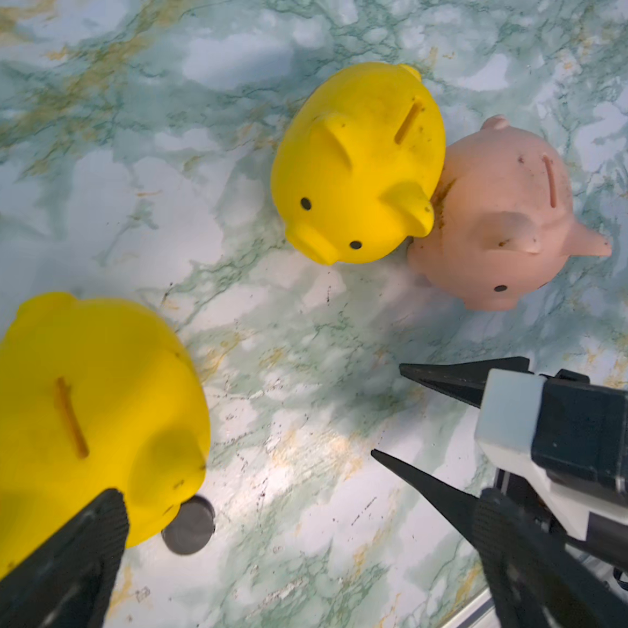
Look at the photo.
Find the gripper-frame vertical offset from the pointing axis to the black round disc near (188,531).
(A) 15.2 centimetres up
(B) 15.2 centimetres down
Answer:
B
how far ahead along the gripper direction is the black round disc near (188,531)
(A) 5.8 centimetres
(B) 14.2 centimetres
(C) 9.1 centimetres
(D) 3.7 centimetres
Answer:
C
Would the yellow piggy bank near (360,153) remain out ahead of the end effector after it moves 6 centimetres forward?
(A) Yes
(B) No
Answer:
A
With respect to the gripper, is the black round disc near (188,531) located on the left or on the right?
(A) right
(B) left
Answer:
B
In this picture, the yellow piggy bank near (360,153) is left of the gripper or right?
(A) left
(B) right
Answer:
B
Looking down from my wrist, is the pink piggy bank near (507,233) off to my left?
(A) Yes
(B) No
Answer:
B
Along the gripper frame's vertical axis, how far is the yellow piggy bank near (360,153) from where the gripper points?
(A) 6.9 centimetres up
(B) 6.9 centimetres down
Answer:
A
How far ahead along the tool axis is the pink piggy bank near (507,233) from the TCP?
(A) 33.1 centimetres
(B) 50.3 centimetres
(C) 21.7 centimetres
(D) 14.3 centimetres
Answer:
D
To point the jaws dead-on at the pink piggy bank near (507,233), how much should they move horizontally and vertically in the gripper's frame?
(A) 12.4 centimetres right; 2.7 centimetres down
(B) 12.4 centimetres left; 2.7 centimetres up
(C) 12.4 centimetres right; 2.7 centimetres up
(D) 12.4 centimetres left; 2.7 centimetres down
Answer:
C
